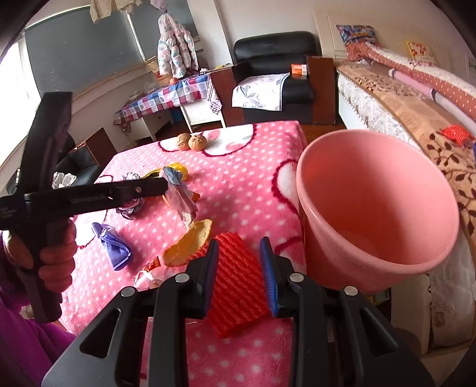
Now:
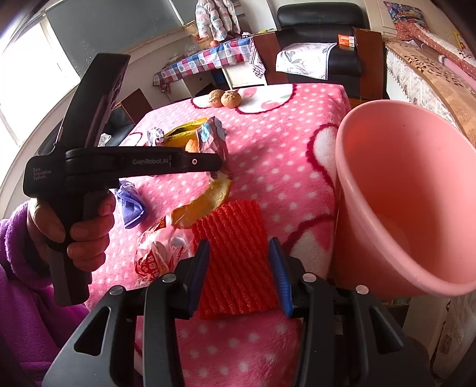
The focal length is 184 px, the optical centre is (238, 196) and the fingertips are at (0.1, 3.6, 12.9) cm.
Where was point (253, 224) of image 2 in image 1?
[241, 249]
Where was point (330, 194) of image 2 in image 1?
[296, 220]
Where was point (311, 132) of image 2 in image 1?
[274, 169]
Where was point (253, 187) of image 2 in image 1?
[230, 223]
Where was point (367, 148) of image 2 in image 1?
[325, 174]
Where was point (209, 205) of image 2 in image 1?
[194, 244]
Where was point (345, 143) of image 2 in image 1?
[304, 176]
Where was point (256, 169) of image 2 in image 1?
[230, 207]
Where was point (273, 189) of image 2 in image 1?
[248, 222]
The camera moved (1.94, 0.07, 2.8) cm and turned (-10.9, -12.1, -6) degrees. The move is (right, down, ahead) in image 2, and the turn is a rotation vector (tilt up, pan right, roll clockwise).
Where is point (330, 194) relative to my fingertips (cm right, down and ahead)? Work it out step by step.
In image 1: (296, 220)
Lens distortion: too large to triangulate
Depth ≈ 14.1 cm
Right of the camera ≈ 7.7 cm
Down from the camera ≈ -0.2 cm
From the fingertips = (right, down, depth) − fingertips = (7.7, -0.2, 14.1) − (0.1, 3.6, 12.9) = (7.6, -3.8, 1.2) cm
Between the fingers? no
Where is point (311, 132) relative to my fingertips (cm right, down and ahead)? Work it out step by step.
In image 1: (274, 169)
Lens distortion: too large to triangulate
Depth ≈ 19.1 cm
Right of the camera ≈ 8.4 cm
Down from the camera ≈ -7.4 cm
From the fingertips = (right, down, depth) − fingertips = (8.4, -7.4, 19.1) − (0.1, 3.6, 12.9) = (8.3, -11.0, 6.2) cm
Between the fingers? no
